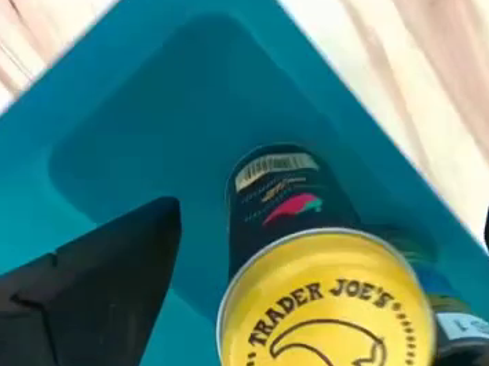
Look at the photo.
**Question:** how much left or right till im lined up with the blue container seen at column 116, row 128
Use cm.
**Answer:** Left by 8.7 cm.

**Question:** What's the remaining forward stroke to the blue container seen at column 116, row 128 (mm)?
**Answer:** 84 mm.

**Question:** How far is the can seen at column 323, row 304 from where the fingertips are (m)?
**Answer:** 0.022 m.

